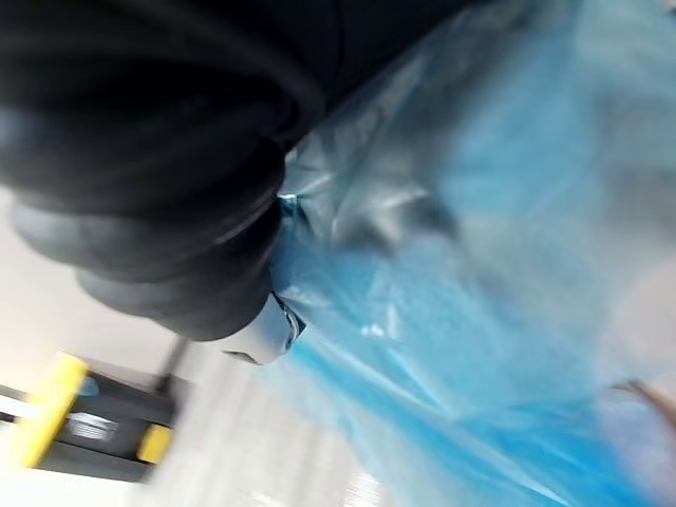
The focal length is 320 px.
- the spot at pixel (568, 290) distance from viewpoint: 4.9 inches
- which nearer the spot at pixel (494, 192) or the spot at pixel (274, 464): The spot at pixel (494, 192)
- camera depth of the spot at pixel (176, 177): 2.6 inches
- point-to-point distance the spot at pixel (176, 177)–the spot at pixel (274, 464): 35.9 inches
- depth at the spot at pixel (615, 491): 5.7 inches
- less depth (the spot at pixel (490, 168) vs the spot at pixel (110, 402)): The spot at pixel (490, 168)
